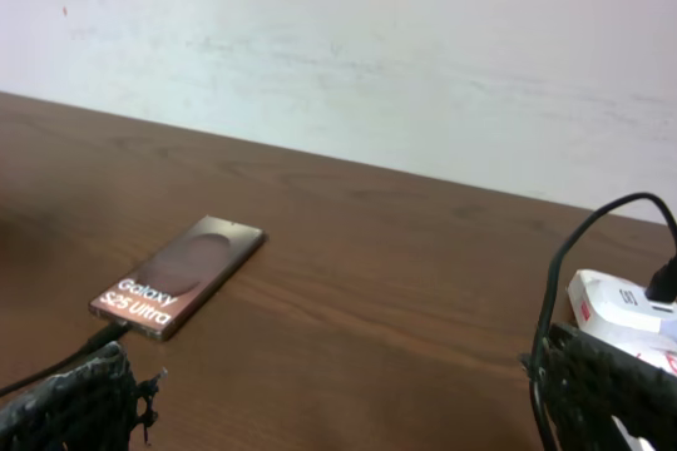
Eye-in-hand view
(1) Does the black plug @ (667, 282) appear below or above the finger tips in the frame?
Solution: Above
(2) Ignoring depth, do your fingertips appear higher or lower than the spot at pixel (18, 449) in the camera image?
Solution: Higher
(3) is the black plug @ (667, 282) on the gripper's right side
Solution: Yes
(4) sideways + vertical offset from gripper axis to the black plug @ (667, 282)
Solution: 24.5 centimeters to the right, 8.8 centimeters down
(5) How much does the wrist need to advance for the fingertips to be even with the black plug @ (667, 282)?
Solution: Around 17.6 centimeters
